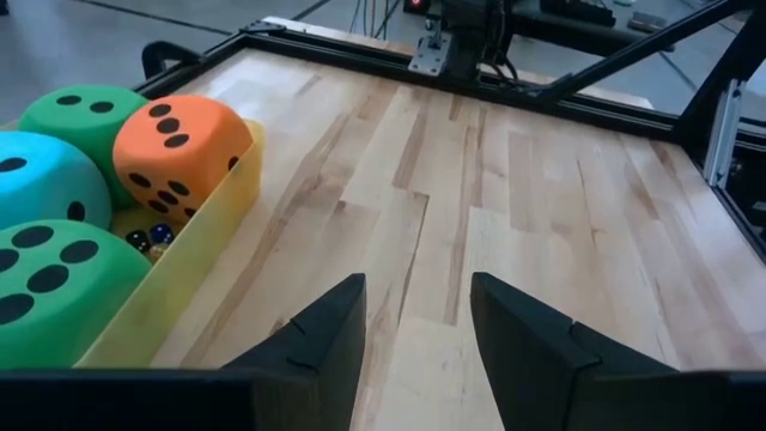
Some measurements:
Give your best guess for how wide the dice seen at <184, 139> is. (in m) The real-world width of the dice seen at <184, 139> is close to 0.087 meters.
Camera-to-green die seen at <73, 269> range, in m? The green die seen at <73, 269> appears at a camera distance of 0.197 meters.
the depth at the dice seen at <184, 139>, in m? The dice seen at <184, 139> appears at a camera distance of 0.286 meters.
